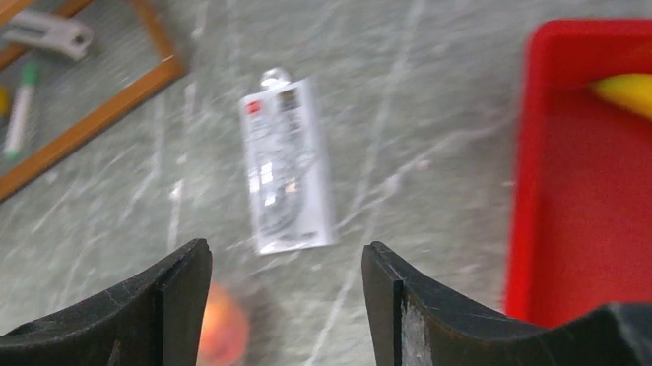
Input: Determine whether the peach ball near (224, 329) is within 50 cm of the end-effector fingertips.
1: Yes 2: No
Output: 1: Yes
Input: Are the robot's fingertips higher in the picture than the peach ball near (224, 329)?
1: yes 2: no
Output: 1: yes
